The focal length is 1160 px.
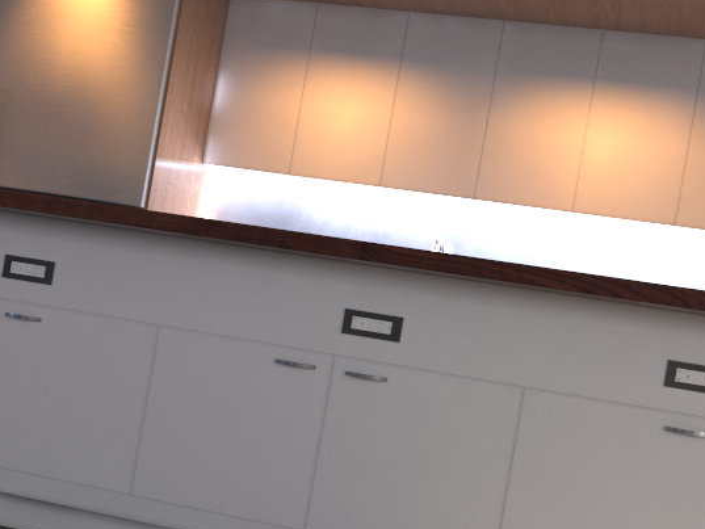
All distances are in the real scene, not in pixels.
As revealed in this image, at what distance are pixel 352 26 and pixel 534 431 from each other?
3531 millimetres

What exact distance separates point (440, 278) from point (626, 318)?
0.49 m

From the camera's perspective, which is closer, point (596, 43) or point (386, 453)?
point (386, 453)

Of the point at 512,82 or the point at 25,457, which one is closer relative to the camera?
the point at 25,457

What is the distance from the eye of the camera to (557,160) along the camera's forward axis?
5.72m

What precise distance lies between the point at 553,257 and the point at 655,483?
309 cm

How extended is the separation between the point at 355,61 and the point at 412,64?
302 millimetres

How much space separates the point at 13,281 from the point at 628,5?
3209 mm

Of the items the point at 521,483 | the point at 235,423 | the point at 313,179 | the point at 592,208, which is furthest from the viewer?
the point at 313,179

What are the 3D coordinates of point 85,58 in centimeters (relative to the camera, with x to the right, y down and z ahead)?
(-128, -99, 572)

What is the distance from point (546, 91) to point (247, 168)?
1.57 metres

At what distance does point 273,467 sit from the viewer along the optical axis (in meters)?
3.13

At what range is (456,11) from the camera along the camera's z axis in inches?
231

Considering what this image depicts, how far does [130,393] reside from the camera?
10.7 feet

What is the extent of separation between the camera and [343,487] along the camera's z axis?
3073mm

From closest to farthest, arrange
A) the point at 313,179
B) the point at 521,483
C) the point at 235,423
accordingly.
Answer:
the point at 521,483 < the point at 235,423 < the point at 313,179

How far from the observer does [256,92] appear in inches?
242

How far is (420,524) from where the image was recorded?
301 centimetres

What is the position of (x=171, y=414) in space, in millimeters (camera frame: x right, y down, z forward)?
(-505, 417, 3219)

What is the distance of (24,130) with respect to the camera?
5767 mm

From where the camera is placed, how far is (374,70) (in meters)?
6.00

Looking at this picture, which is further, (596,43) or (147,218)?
(596,43)

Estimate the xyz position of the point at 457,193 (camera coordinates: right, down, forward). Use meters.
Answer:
(0.52, -0.35, 5.82)
